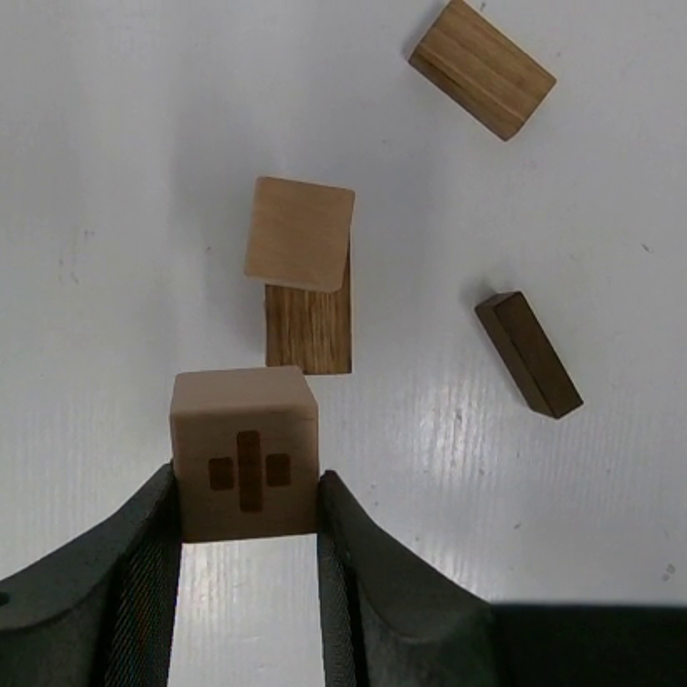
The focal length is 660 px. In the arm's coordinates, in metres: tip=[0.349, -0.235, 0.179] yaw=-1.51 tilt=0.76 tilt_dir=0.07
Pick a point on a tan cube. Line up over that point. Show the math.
Tan cube: at (244, 436)
Where the gripper would land: (251, 481)
Offset right in the image ≈ 0.000 m
Offset up in the image ≈ 0.013 m
Image right, in the arm's axes = (cos(yaw), sin(yaw)) = (cos(-1.51), sin(-1.51)) = (0.061, -0.998)
Image up, in the arm's axes = (-sin(yaw), cos(yaw)) = (0.998, 0.061)
Move = offset right × image right + offset up × image up = 0.000 × (0.061, -0.998) + 0.013 × (0.998, 0.061) = (0.013, 0.001) m
New position = tip + move = (0.349, -0.235) + (0.013, 0.001) = (0.362, -0.234) m
Distance to move = √(0.013² + 0.001²) = 0.013 m
Lined up before moving (within 0.02 m)? 0.013 < 0.02, so yes
